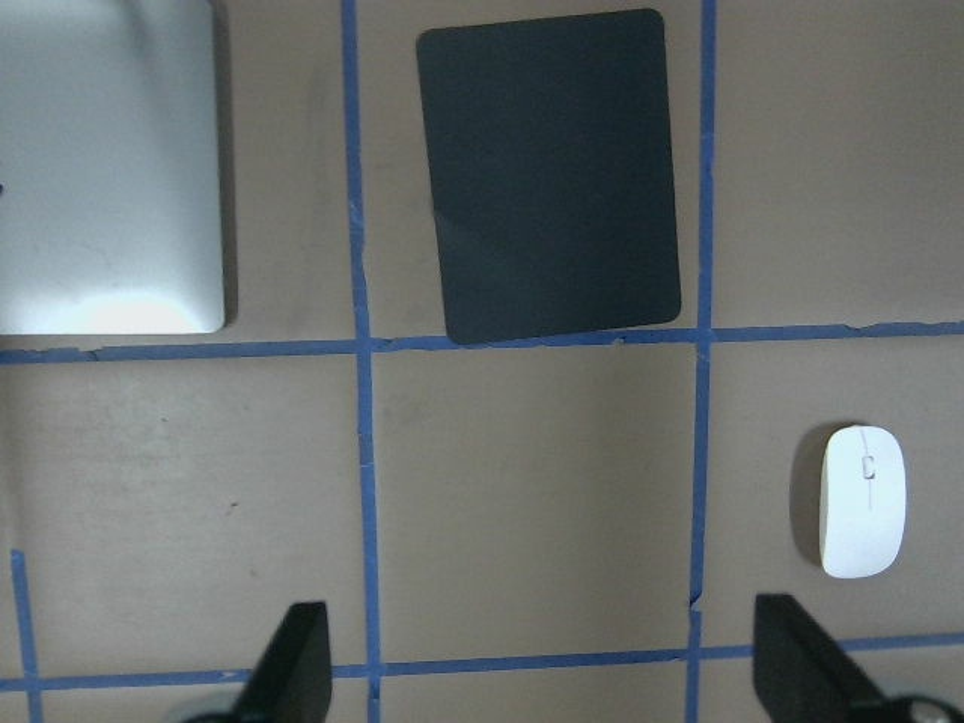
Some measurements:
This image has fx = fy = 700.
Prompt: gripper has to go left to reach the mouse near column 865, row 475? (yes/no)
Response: no

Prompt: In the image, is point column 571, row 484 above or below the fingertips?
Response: above

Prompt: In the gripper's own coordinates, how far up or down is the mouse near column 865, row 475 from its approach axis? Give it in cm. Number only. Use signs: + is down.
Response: 5.4

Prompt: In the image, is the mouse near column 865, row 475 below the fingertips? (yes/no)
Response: no

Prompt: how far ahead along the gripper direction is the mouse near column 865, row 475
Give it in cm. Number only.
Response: 32.5

